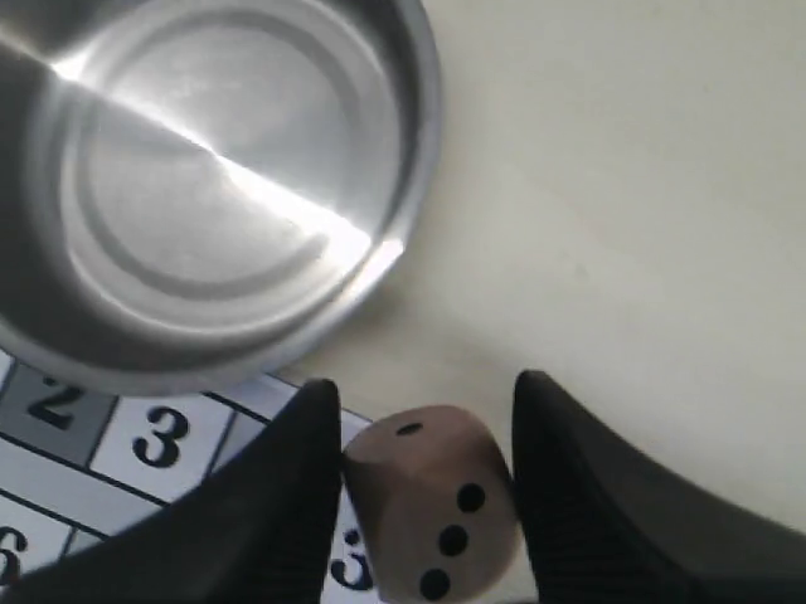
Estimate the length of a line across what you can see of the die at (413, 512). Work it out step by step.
Physical span ≈ 2.8 cm
Edges: (361, 528), (511, 483)
Span in pixels = √((511 - 361)² + (528 - 483)²) = 157 px
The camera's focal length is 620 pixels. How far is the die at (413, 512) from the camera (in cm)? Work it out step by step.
Depth = focal length × physical span / span in pixels = 620 × 2.8 / 157 = 11.1 cm
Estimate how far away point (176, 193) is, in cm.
24.1
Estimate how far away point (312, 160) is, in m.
0.24
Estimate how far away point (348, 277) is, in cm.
22.9
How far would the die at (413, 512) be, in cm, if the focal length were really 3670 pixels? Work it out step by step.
Depth = focal length × physical span / span in pixels = 3670 × 2.8 / 157 = 65.5 cm
